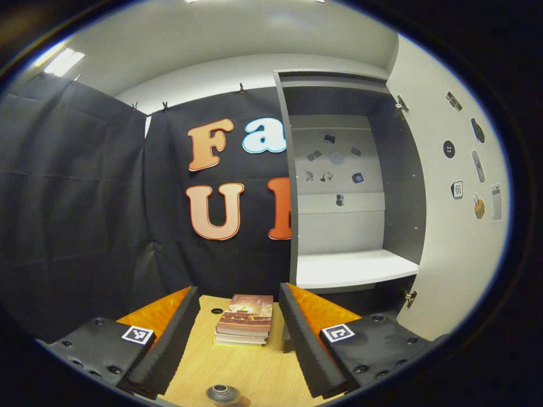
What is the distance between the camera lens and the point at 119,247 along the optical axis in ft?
1.994

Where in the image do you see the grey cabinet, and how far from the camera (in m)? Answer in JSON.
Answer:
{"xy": [349, 186], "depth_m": 0.671}

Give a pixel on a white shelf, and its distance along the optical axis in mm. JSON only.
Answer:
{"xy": [352, 269], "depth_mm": 431}

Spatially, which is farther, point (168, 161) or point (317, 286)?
point (168, 161)

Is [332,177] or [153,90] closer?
[332,177]

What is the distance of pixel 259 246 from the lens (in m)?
0.805

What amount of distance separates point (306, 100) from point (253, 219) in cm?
60.7

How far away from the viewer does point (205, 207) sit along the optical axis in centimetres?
84.7

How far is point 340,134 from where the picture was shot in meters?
0.684

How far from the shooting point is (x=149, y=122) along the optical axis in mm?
889

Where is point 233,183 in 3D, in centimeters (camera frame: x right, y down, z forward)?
(-18.0, -10.6, 84.0)

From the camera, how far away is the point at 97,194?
0.524 metres

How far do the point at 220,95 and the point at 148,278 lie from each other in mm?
1311

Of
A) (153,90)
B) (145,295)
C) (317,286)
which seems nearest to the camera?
(317,286)

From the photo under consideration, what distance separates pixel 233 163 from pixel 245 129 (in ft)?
0.746

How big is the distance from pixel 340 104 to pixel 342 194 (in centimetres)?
40.4

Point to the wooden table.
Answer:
(250, 367)

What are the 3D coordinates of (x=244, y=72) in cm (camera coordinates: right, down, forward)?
(-16.6, -129.1, 116.5)

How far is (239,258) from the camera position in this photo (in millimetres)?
814

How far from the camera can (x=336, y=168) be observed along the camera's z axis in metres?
0.681
